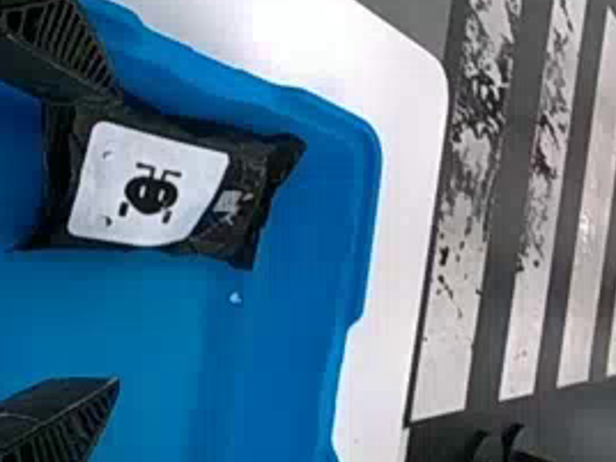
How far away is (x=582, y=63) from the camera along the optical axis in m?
2.72

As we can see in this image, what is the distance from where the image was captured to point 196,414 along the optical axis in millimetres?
315

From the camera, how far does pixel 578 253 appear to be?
2.90m

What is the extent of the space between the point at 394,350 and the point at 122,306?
26.0 cm

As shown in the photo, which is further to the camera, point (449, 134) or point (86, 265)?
point (449, 134)

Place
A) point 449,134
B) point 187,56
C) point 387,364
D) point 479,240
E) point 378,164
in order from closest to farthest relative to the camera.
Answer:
point 187,56 < point 378,164 < point 387,364 < point 449,134 < point 479,240

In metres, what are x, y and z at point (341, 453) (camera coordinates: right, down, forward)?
(0.028, 0.186, 0.410)

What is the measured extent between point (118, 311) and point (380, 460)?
29.3 cm

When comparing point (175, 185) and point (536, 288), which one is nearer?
point (175, 185)

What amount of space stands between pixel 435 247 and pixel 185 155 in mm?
1707

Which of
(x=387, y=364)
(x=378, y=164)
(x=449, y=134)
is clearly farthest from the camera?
(x=449, y=134)

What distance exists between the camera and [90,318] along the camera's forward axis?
10.36 inches

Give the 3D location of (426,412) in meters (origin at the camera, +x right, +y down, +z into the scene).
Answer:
(0.454, 0.699, 1.898)

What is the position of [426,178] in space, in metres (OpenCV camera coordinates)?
(0.110, -0.049, 0.466)

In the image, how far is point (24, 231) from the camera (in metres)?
0.24

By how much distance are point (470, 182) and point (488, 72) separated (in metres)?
0.46

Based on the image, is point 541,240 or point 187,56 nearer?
point 187,56

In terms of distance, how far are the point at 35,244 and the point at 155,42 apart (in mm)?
107

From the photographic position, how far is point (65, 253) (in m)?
0.25

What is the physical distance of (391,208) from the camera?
0.43 meters

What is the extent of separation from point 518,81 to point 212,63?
2.29 metres

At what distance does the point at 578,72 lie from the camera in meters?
2.70

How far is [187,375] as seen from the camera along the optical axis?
0.31 meters
